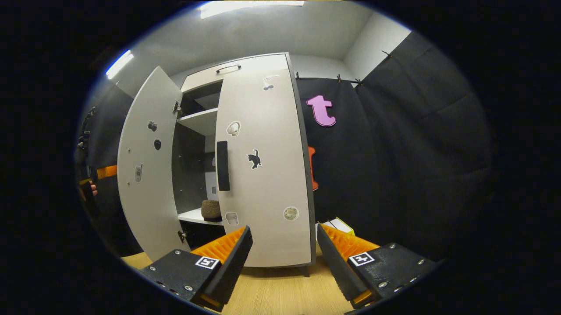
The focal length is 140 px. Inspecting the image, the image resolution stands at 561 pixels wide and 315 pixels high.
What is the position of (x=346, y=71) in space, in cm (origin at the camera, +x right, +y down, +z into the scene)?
(93.6, -148.0, 146.4)

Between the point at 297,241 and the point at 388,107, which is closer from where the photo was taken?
the point at 297,241

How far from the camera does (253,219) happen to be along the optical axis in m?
0.354

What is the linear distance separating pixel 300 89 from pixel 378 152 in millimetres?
775

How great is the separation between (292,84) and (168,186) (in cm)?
61.9

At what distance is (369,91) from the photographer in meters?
0.821

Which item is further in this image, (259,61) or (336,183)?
(336,183)

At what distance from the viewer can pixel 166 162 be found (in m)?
0.395

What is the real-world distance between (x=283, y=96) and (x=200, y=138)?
20.96 inches

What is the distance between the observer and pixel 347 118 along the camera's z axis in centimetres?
87.3

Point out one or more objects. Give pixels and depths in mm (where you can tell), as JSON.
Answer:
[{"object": "shoe cabinet", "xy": [245, 70], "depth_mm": 445}, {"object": "floor", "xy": [280, 288]}, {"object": "booth wall", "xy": [394, 153], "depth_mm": 657}]

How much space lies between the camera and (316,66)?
1.458m

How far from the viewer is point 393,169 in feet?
2.174

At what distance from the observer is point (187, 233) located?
0.416 metres

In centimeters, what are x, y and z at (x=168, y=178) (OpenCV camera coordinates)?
(-42.7, 7.7, 40.0)

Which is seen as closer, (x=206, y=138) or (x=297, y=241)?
(x=297, y=241)

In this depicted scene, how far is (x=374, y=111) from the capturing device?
797 mm

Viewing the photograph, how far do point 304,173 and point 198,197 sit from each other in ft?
1.852
